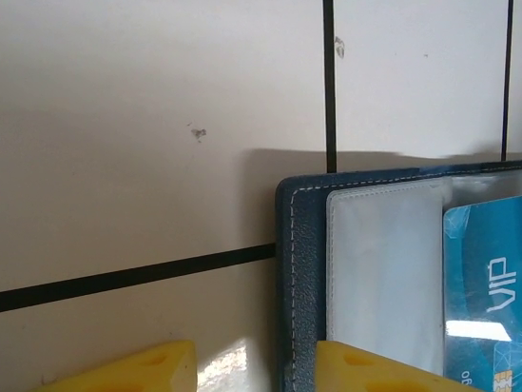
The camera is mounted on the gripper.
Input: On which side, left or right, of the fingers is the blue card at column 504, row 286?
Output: I'm going with right.
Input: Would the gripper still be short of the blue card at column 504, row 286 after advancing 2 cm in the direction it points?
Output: Yes.
